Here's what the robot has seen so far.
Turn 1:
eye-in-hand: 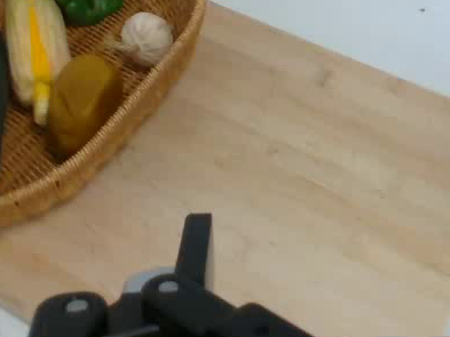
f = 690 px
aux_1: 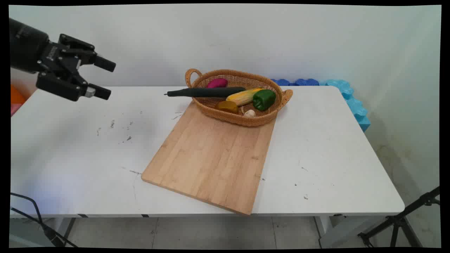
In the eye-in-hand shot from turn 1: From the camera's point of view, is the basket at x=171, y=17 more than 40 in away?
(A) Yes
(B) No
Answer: (B)
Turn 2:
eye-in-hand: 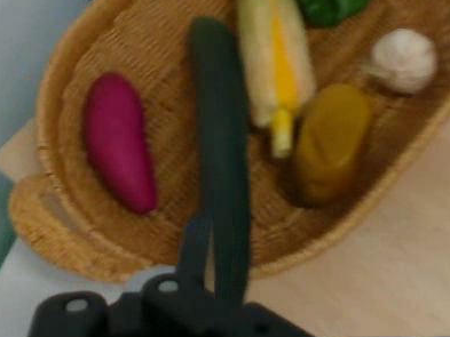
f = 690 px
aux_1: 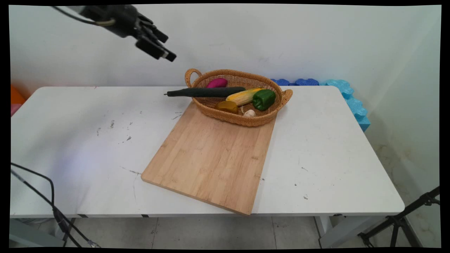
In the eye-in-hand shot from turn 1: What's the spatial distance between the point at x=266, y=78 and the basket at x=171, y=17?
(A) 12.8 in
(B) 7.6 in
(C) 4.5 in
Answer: (C)
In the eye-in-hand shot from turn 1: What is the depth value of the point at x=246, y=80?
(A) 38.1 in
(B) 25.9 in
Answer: (B)
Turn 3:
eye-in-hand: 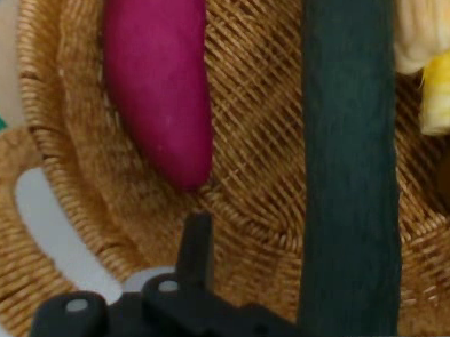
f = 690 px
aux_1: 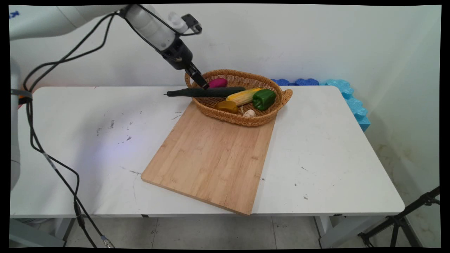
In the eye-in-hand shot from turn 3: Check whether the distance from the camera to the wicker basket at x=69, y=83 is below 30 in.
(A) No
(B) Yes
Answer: (B)
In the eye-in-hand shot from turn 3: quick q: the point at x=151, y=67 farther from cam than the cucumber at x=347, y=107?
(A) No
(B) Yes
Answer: (B)
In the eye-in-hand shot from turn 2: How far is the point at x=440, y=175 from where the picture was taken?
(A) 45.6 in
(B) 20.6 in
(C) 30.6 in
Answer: (B)
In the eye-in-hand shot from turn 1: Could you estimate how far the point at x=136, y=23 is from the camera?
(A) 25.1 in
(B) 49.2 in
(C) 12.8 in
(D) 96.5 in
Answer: (A)
